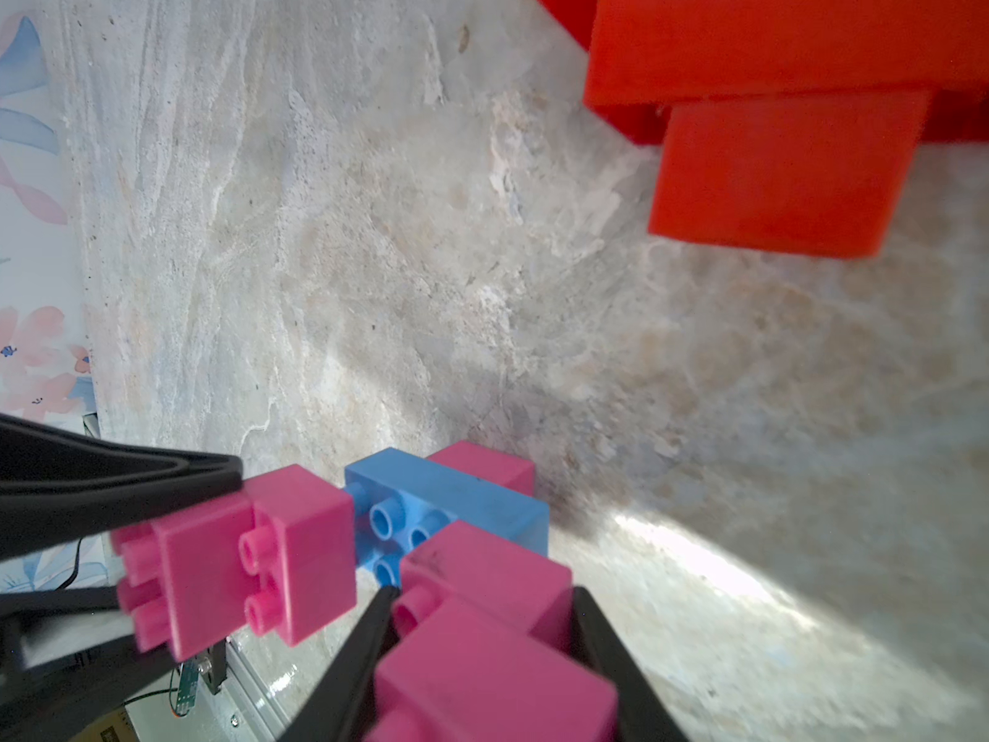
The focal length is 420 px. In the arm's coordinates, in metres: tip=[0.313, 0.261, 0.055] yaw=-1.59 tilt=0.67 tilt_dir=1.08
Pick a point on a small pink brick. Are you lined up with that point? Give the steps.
Small pink brick: pixel (506, 470)
Where the gripper would land if lowered vertically: (573, 526)
Offset right in the picture ≈ -0.018 m
Offset up in the picture ≈ 0.016 m
Picture right, in the arm's axes = (cos(yaw), sin(yaw)) = (cos(-1.59), sin(-1.59)) = (-0.019, -1.000)
Picture up, in the arm's axes = (-sin(yaw), cos(yaw)) = (1.000, -0.019)
Move = offset right × picture right + offset up × picture up = -0.018 × (-0.019, -1.000) + 0.016 × (1.000, -0.019) = (0.016, 0.018) m
New position = tip + move = (0.313, 0.261) + (0.016, 0.018) = (0.329, 0.279) m
Length of the move = √(0.016² + 0.018²) = 0.024 m
Lined up (within 0.02 m)? 0.024 ≥ 0.02, so no
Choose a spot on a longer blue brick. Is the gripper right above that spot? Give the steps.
Longer blue brick: pixel (407, 493)
Where the gripper would land if lowered vertically: (573, 526)
Offset right in the picture ≈ -0.031 m
Offset up in the picture ≈ 0.015 m
Picture right, in the arm's axes = (cos(yaw), sin(yaw)) = (cos(-1.59), sin(-1.59)) = (-0.019, -1.000)
Picture up, in the arm's axes = (-sin(yaw), cos(yaw)) = (1.000, -0.019)
Move = offset right × picture right + offset up × picture up = -0.031 × (-0.019, -1.000) + 0.015 × (1.000, -0.019) = (0.016, 0.031) m
New position = tip + move = (0.313, 0.261) + (0.016, 0.031) = (0.329, 0.292) m
Length of the move = √(0.016² + 0.031²) = 0.035 m
Lined up (within 0.02 m)? 0.035 ≥ 0.02, so no
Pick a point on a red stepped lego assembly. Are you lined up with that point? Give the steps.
Red stepped lego assembly: pixel (790, 99)
Where the gripper would land if lowered vertically: (573, 526)
Offset right in the picture ≈ 0.046 m
Offset up in the picture ≈ 0.092 m
Picture right, in the arm's axes = (cos(yaw), sin(yaw)) = (cos(-1.59), sin(-1.59)) = (-0.019, -1.000)
Picture up, in the arm's axes = (-sin(yaw), cos(yaw)) = (1.000, -0.019)
Move = offset right × picture right + offset up × picture up = 0.046 × (-0.019, -1.000) + 0.092 × (1.000, -0.019) = (0.091, -0.048) m
New position = tip + move = (0.313, 0.261) + (0.091, -0.048) = (0.404, 0.213) m
Length of the move = √(0.091² + (-0.048)²) = 0.103 m
Lined up (within 0.02 m)? 0.103 ≥ 0.02, so no
